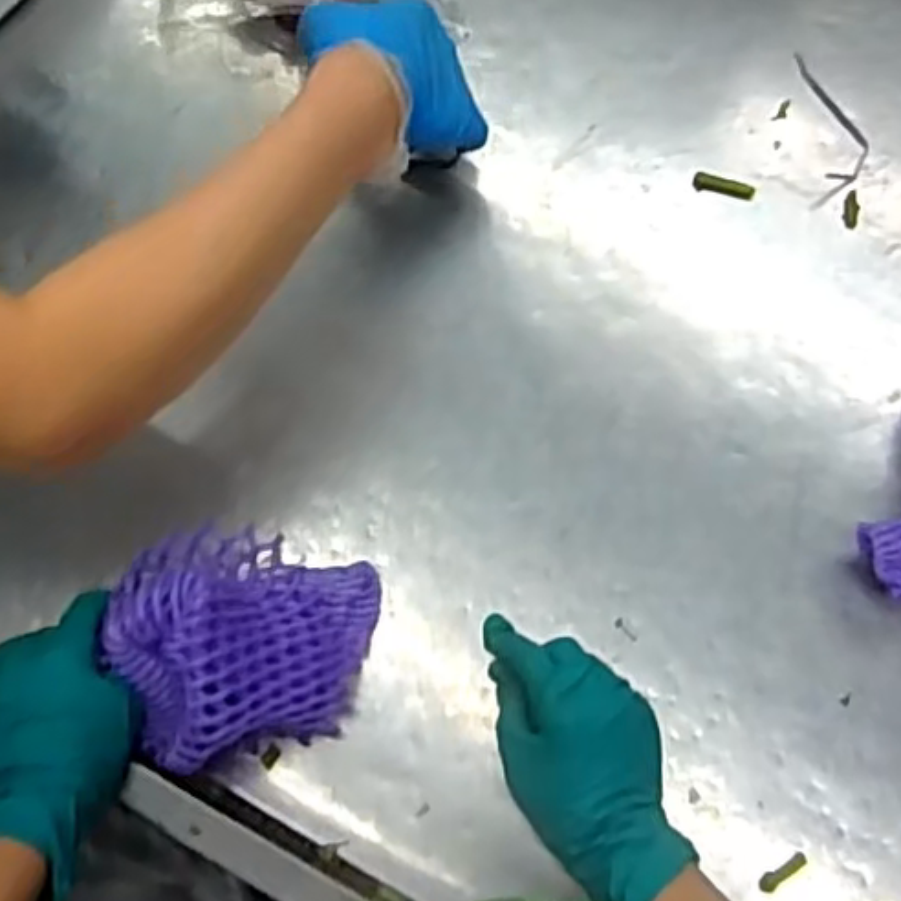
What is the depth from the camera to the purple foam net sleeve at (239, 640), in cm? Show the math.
Edges: (99, 650), (370, 650)
Actual size across the line of sight ~ 13.8 cm
Apparent size = 370 - 99 = 271 px
Focal length ~ 1060 px
Depth = focal length * actual size / apparent size = 1060 * 13.8 / 271 = 54.0 cm
